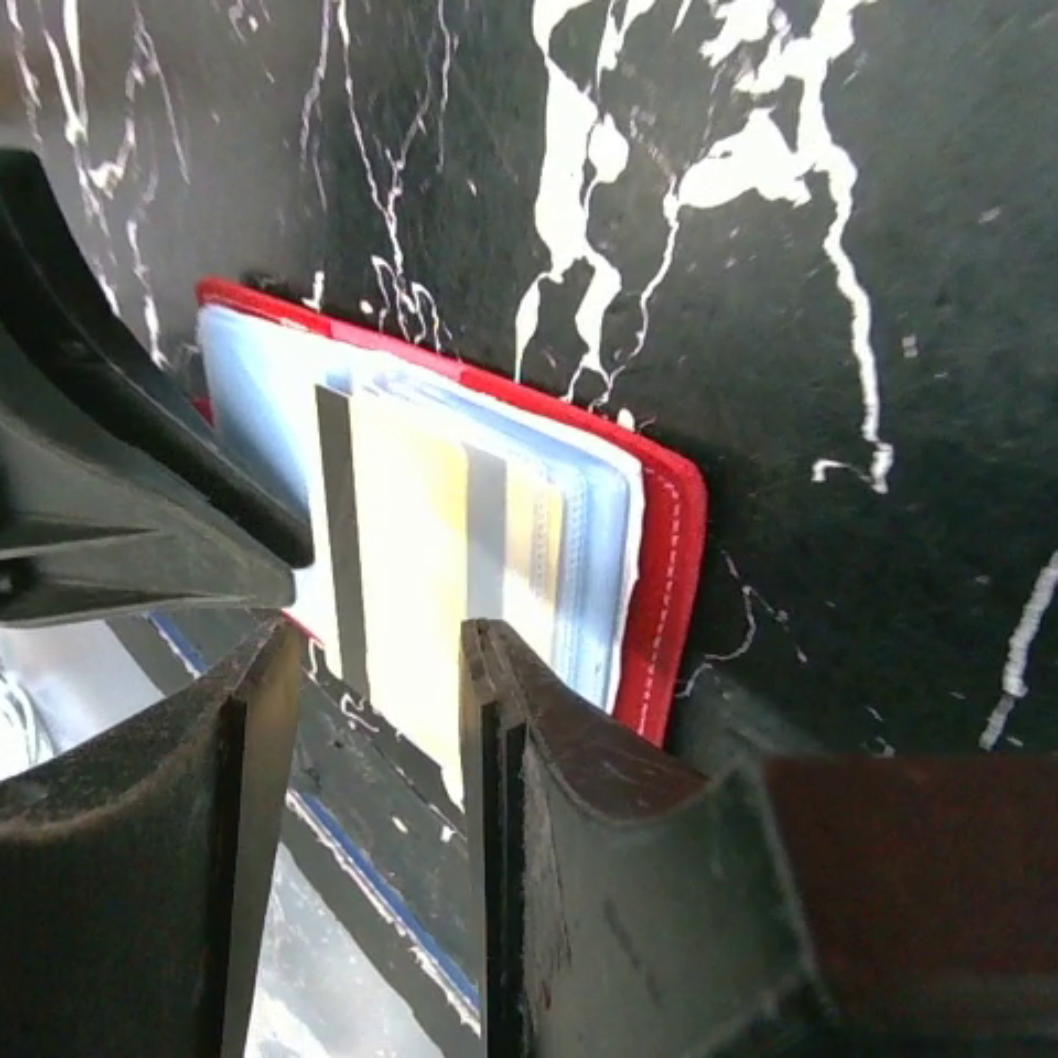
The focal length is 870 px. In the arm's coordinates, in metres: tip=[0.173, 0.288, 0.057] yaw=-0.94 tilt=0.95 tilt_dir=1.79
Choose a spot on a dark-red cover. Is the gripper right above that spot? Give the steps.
Dark-red cover: pixel (675, 494)
Spot straight below the gripper: (515, 568)
Gap right in the image ~ 0.026 m
Gap up in the image ~ 0.026 m
Image right, in the arm's axes = (cos(yaw), sin(yaw)) = (cos(-0.94), sin(-0.94)) = (0.590, -0.808)
Image up, in the arm's axes = (-sin(yaw), cos(yaw)) = (0.808, 0.590)
Move = gap right * image right + gap up * image up = 0.026 * (0.590, -0.808) + 0.026 * (0.808, 0.590) = (0.036, -0.006) m
Target = tip + move = (0.173, 0.288) + (0.036, -0.006) = (0.209, 0.282) m
Distance to move = sqrt(0.036**2 + (-0.006)**2) = 0.036 m
Lined up (within 0.02 m)? 0.036 >= 0.02, so no
